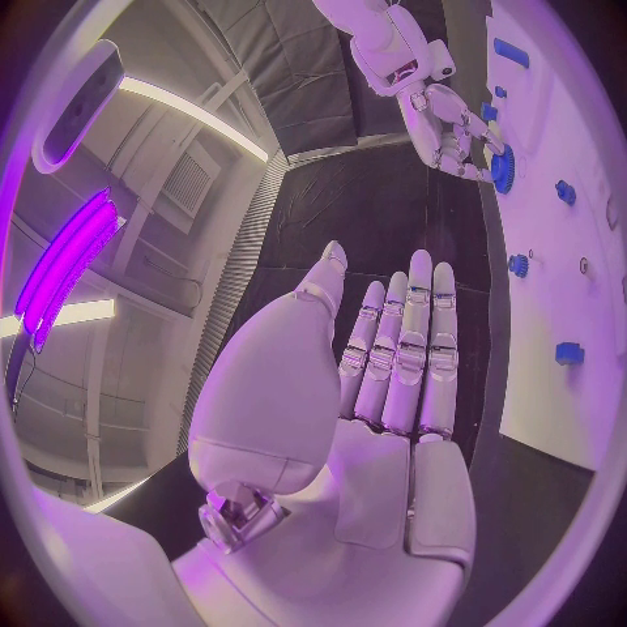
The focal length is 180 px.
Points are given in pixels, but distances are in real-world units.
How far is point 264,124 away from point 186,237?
5.706ft

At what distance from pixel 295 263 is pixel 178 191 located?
1594 millimetres

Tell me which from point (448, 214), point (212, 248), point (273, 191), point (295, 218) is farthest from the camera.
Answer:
point (212, 248)

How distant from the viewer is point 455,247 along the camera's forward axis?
58.1cm

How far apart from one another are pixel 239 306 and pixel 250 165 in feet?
5.290

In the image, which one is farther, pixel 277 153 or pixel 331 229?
pixel 277 153

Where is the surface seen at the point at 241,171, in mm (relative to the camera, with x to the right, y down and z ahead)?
(-952, -1453, 1837)

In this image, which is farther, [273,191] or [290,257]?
[273,191]

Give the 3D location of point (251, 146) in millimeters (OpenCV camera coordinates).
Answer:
(-690, -1433, 1482)

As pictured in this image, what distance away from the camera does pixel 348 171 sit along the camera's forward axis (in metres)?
0.994

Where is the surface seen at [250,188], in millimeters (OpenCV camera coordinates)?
(-728, -1115, 1676)

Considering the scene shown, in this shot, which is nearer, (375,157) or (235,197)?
(375,157)

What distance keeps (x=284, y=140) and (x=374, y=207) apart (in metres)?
0.900

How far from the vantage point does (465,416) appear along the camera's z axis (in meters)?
0.442

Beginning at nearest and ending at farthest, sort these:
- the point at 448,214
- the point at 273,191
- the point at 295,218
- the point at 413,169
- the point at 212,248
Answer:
the point at 448,214 → the point at 413,169 → the point at 295,218 → the point at 273,191 → the point at 212,248

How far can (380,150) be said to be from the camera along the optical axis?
912 millimetres

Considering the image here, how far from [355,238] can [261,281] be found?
2.139 ft

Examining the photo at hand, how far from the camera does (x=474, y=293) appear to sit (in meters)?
0.515

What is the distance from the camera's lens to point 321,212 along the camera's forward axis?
39.85 inches

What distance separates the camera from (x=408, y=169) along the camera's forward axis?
2.559ft

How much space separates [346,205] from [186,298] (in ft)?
5.670

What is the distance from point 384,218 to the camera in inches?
31.11

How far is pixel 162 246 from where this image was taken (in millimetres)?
1362
